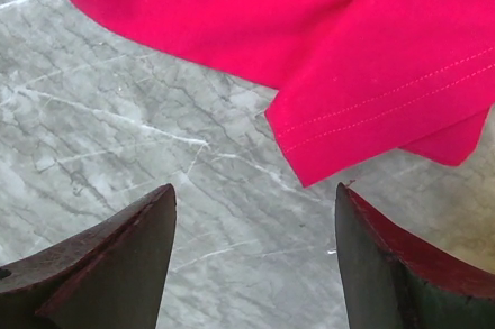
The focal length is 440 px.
* **the cloth near (x=390, y=0) left-right relation to gripper:** Right.
* **the cloth near (x=390, y=0) forward distance from tips along the gripper's axis:** 64 millimetres.
